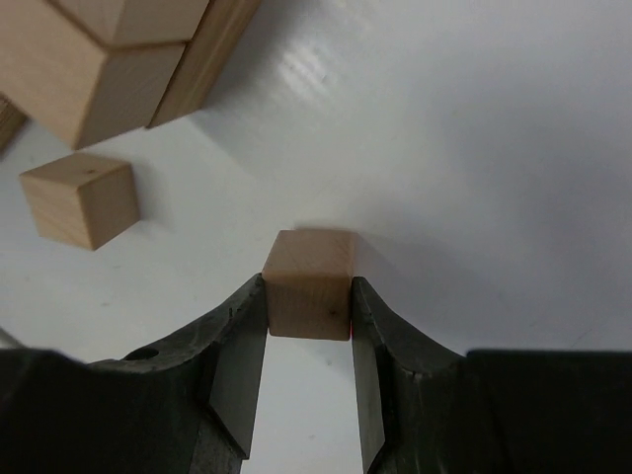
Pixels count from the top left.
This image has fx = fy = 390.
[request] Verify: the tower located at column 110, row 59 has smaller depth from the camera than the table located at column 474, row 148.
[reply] yes
